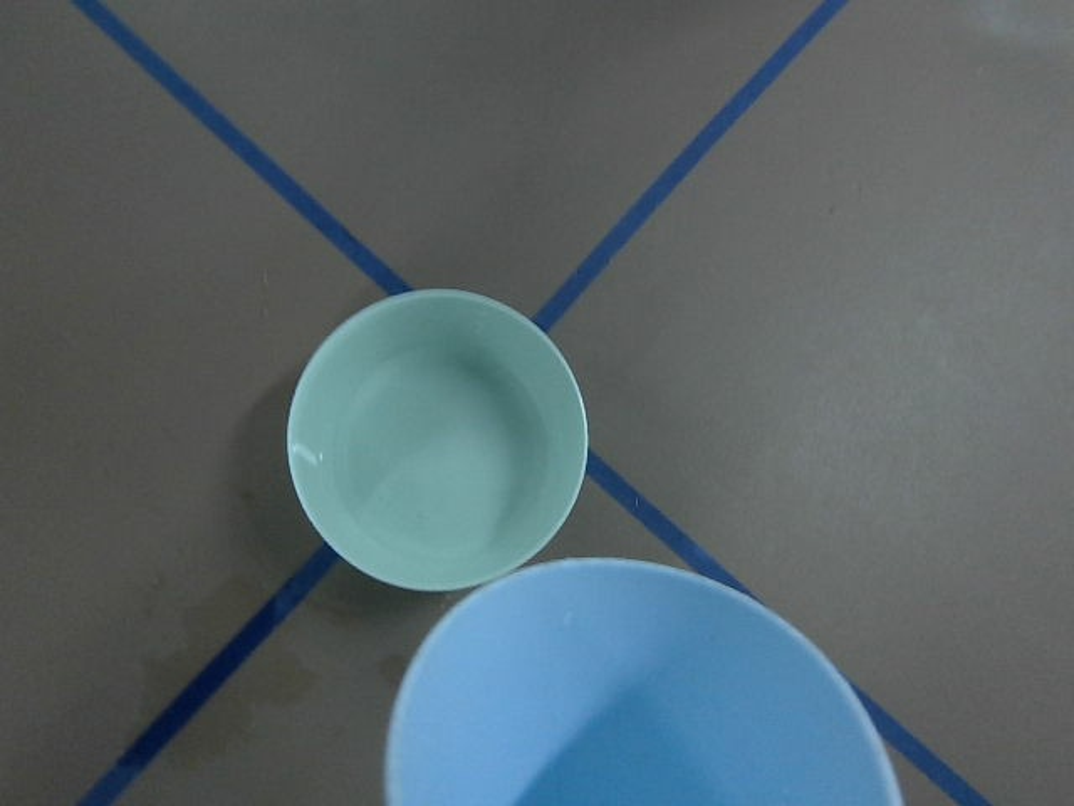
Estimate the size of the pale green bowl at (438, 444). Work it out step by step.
Physical span ≈ 12.4 cm
Edge pixels: (437, 291), (437, 590)
Apparent span = 590 − 291 = 299 px
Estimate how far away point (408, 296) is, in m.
0.326
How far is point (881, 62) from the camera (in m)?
0.437
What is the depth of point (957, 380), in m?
0.397
